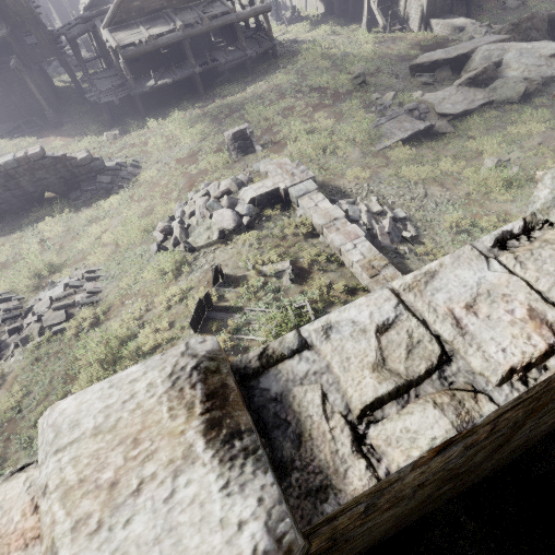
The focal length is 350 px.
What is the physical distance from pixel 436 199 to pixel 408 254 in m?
3.61

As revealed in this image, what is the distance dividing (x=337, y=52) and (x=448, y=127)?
1417cm

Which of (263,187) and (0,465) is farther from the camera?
(263,187)

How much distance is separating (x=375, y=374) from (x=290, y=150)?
1633cm

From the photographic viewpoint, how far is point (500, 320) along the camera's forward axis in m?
1.35

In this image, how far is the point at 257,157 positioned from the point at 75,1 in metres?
56.9

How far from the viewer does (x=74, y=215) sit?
17585mm

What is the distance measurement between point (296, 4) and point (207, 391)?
167 feet

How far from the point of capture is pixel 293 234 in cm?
1136

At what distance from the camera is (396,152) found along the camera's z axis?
15241mm

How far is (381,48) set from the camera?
27.2 m

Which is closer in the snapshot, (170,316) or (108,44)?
(170,316)

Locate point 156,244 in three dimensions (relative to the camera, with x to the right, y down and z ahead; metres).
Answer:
(-4.44, -1.22, 13.06)

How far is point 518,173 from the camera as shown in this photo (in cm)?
1324

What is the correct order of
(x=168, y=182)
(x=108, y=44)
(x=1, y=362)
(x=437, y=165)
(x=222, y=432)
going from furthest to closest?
1. (x=108, y=44)
2. (x=168, y=182)
3. (x=437, y=165)
4. (x=1, y=362)
5. (x=222, y=432)

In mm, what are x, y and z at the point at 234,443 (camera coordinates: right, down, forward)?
(-126, 488, 1025)

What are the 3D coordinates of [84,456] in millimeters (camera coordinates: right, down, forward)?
(-587, 546, 1073)

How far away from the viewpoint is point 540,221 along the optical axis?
1.66 meters

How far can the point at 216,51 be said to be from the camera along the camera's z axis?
27.4 meters

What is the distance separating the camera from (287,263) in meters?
10.2

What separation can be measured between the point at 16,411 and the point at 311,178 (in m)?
11.2

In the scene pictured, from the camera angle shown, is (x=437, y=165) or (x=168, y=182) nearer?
(x=437, y=165)

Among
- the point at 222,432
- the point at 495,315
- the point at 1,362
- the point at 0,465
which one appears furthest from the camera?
the point at 1,362
